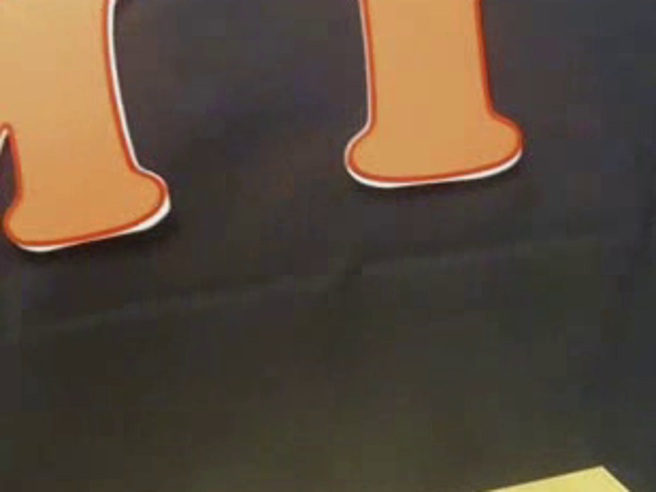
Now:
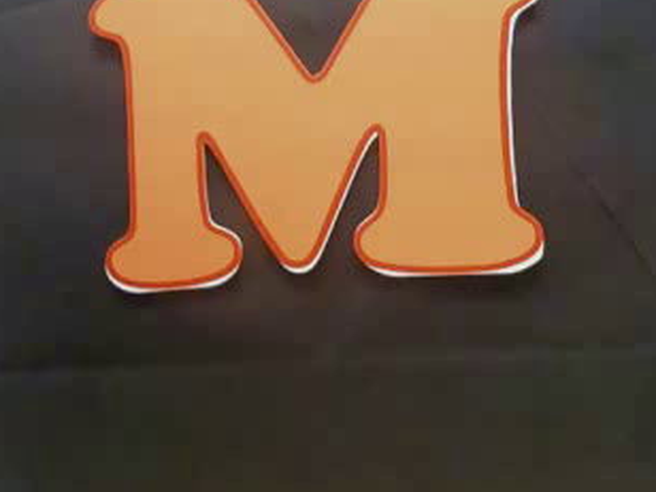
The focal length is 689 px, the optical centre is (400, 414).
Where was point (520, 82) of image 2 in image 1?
[125, 56]
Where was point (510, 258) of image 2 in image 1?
[138, 217]
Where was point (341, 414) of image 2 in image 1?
[39, 383]
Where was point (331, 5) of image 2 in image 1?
out of view
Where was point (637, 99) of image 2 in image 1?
[248, 43]
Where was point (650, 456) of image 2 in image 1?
[341, 386]
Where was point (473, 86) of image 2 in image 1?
[88, 68]
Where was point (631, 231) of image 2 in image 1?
[260, 170]
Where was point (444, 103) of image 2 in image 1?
[64, 89]
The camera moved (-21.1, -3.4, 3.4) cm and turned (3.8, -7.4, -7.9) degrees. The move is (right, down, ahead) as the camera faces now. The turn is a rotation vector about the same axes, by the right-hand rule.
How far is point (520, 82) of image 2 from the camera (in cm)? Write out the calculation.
Same point in image 1: (125, 56)
Lens distortion: too large to triangulate
Depth ≈ 48.3 cm
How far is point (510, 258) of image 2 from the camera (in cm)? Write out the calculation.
Same point in image 1: (138, 217)
Lens distortion: too large to triangulate
Depth ≈ 54.4 cm
